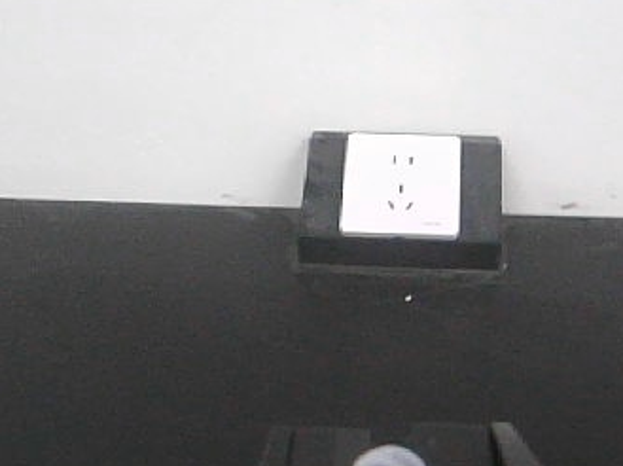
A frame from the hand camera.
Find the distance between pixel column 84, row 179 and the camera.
Pixel column 84, row 179 appears at a camera distance of 778 mm.
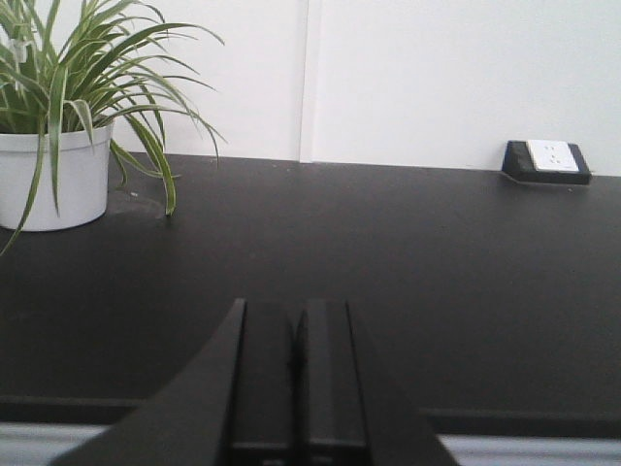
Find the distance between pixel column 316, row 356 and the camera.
Pixel column 316, row 356 appears at a camera distance of 91 mm.
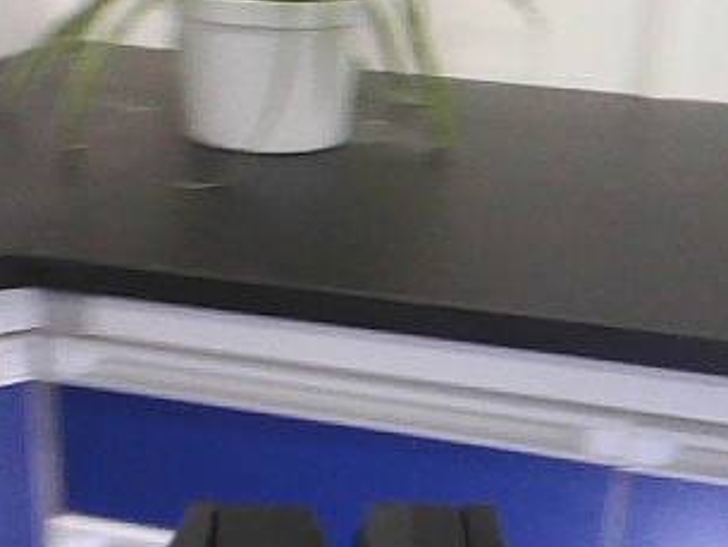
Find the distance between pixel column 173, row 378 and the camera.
Pixel column 173, row 378 appears at a camera distance of 805 mm.
